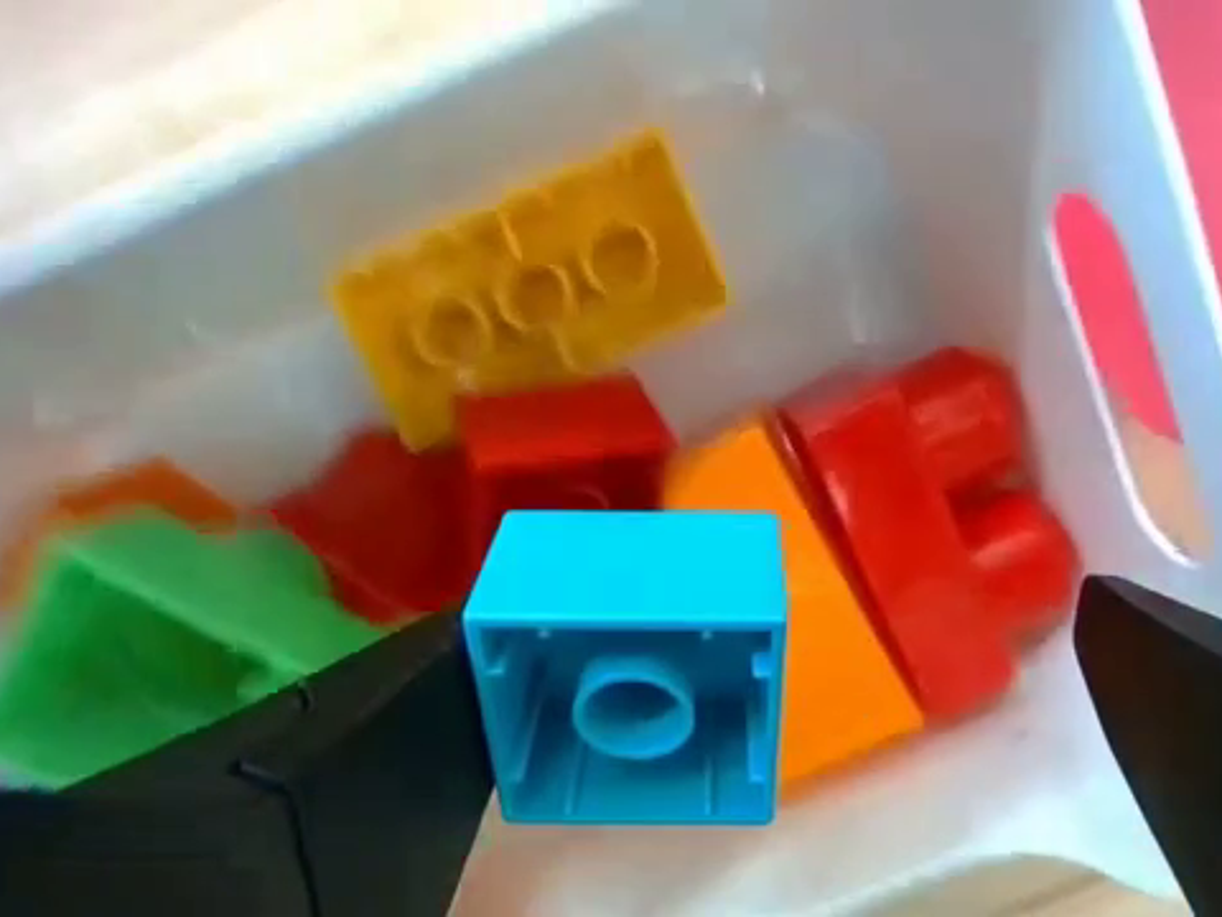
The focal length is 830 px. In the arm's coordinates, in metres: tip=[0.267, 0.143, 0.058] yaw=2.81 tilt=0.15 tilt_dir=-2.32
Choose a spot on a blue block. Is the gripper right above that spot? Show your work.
Blue block: at (630, 668)
Going straight down, the gripper lands at: (778, 531)
Gap right in the picture ≈ -0.022 m
Gap up in the picture ≈ 0.002 m
Picture right, in the arm's axes = (cos(yaw), sin(yaw)) = (cos(2.81), sin(2.81)) = (-0.946, 0.326)
Picture up, in the arm's axes = (-sin(yaw), cos(yaw)) = (-0.326, -0.946)
Move = gap right · picture right + gap up · picture up = -0.022 · (-0.946, 0.326) + 0.002 · (-0.326, -0.946) = (0.020, -0.009) m
Goal = tip + move = (0.267, 0.143) + (0.020, -0.009) = (0.287, 0.134) m
Distance to move = √(0.020² + (-0.009)²) = 0.022 m
Lined up (within 0.02 m)? 0.022 ≥ 0.02, so no
